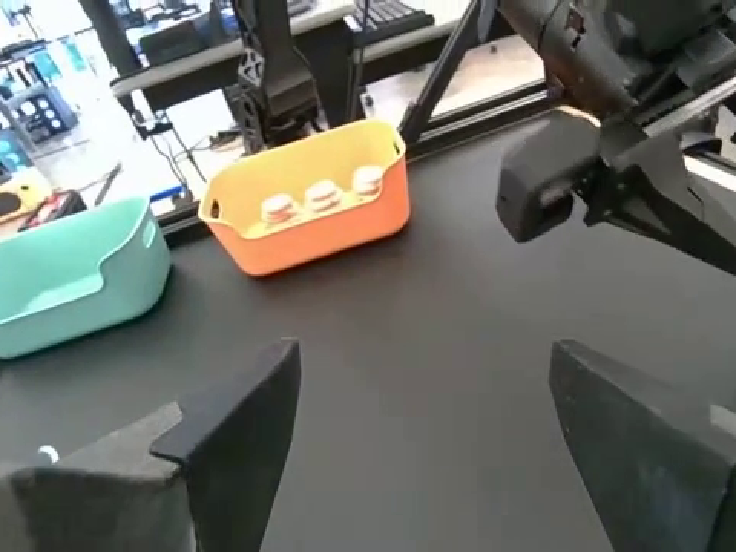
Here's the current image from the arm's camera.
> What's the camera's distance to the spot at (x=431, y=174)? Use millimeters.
584 mm.
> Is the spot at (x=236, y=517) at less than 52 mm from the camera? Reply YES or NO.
NO.
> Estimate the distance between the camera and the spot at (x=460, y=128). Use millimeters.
632 mm.
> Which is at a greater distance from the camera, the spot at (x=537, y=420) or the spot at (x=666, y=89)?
The spot at (x=537, y=420).
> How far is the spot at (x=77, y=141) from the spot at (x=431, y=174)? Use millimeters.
4783 mm.
